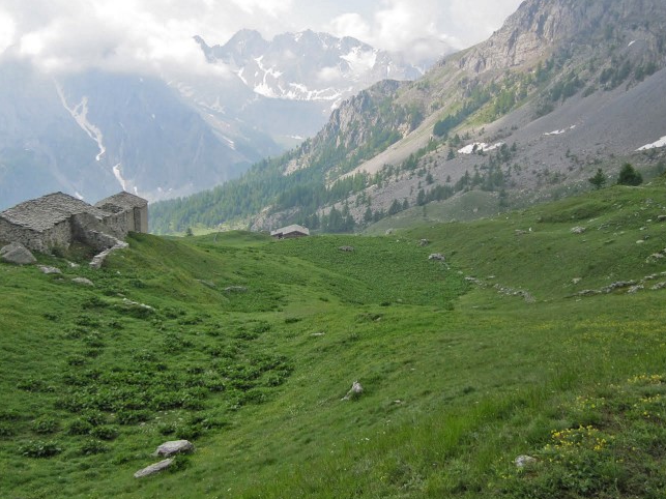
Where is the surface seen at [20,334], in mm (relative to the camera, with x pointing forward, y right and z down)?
(26052, -16992, 4632)

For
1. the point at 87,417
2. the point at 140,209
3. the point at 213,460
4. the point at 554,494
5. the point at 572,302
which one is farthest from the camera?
the point at 140,209

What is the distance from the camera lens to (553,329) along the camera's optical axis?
24051mm

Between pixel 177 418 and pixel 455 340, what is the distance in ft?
46.4

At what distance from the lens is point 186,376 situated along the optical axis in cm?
2628

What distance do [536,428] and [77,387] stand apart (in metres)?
21.4

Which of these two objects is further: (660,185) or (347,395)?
(660,185)

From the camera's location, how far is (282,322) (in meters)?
37.6

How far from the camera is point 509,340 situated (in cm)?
2317

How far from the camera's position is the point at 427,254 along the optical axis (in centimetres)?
7951

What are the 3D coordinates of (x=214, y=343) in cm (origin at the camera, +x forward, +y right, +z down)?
(3172, -779, 616)

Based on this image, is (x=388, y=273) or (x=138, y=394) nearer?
(x=138, y=394)

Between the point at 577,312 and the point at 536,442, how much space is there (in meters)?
21.7

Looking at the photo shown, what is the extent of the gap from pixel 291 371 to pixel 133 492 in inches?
459

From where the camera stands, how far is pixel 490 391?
15.7 m

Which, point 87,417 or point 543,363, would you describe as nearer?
point 543,363

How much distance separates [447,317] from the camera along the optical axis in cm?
3187

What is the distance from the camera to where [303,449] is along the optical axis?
1640cm

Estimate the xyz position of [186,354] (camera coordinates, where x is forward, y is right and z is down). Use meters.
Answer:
(29.27, -8.88, 6.37)

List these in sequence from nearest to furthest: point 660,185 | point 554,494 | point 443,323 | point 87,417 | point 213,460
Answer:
1. point 554,494
2. point 213,460
3. point 87,417
4. point 443,323
5. point 660,185

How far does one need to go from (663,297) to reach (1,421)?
35308 mm

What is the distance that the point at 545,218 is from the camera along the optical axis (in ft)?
244

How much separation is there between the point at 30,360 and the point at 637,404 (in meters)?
26.1
